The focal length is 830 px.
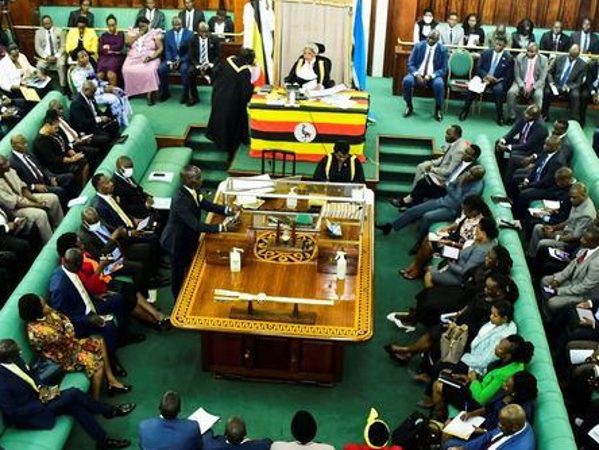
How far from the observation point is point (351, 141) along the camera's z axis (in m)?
11.0

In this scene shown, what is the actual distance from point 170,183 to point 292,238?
2.50m

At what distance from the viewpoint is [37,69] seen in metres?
12.3

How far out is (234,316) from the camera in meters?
7.39

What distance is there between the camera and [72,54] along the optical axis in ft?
43.9

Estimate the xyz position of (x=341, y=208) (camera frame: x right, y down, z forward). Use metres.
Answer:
(0.45, -0.17, 8.76)

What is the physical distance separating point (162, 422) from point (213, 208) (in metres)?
3.05

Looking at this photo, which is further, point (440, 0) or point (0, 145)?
point (440, 0)

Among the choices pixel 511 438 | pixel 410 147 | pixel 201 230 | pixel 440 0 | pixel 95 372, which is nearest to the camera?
pixel 511 438

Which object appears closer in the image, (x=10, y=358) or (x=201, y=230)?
(x=10, y=358)

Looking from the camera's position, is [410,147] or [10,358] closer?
[10,358]

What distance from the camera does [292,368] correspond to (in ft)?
25.0

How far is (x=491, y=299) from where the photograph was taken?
280 inches

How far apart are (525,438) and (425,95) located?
8911 millimetres

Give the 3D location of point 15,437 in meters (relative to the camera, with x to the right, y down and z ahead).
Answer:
(-2.16, 1.61, 6.22)

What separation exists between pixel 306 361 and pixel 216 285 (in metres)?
1.10

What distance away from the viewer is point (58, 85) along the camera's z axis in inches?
517

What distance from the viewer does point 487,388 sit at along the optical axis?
640 cm

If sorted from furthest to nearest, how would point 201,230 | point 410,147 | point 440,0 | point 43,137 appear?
point 440,0 > point 410,147 > point 43,137 > point 201,230

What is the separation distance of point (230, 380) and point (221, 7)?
950 cm

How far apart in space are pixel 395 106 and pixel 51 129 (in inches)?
224

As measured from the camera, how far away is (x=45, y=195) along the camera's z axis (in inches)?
368

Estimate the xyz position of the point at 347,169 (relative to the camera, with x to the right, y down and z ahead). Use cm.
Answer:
(55, -64, 966)
